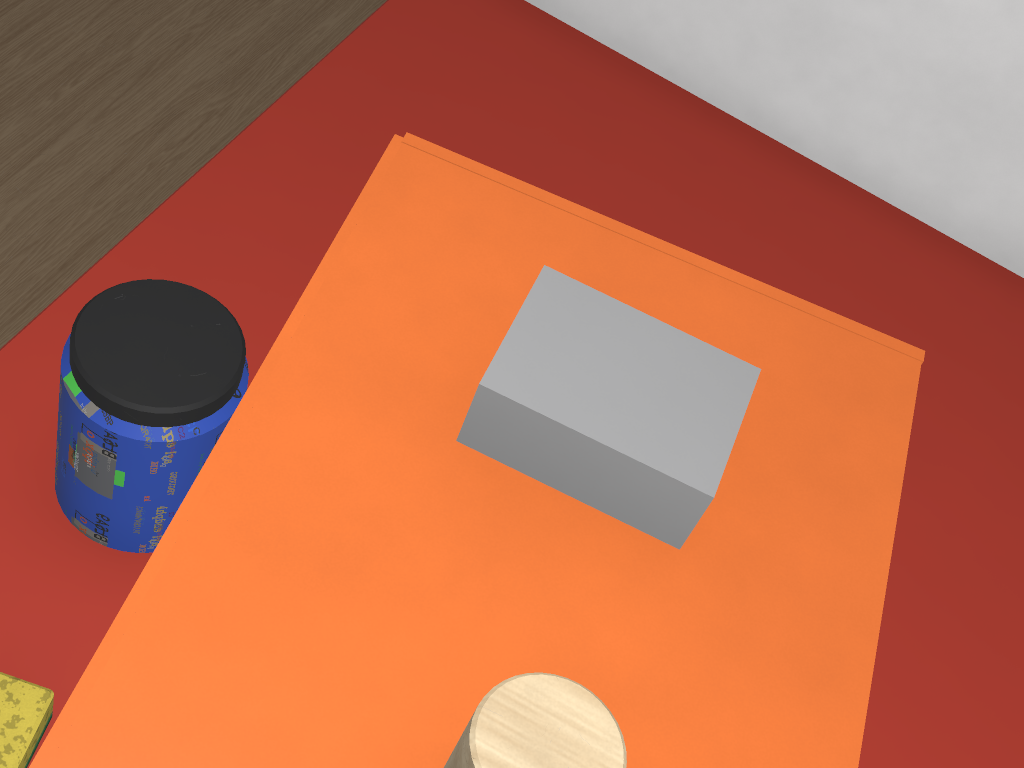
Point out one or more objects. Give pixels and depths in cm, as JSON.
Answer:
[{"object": "jar", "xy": [143, 406], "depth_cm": 69.3}]

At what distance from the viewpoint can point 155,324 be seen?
72.3 centimetres

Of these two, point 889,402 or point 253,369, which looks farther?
point 253,369

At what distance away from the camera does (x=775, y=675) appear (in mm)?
442

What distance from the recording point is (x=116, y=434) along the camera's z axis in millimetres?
704

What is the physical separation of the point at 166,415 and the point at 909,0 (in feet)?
2.008

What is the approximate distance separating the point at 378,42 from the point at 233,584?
2.451ft

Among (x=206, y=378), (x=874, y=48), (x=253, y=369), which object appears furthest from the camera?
(x=874, y=48)

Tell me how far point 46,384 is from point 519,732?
0.549m

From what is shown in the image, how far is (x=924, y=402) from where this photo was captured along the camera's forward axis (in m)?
1.015

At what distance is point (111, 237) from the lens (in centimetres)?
203.3

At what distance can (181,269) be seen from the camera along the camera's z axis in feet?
3.002

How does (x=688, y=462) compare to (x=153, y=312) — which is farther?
(x=153, y=312)

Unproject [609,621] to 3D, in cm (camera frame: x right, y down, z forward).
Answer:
(2.9, 7.0, 43.9)

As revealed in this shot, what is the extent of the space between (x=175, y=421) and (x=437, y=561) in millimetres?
302

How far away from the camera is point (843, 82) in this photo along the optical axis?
109.0cm

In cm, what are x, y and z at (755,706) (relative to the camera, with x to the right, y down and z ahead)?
(7.1, 9.4, 43.4)

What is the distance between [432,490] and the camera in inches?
17.74
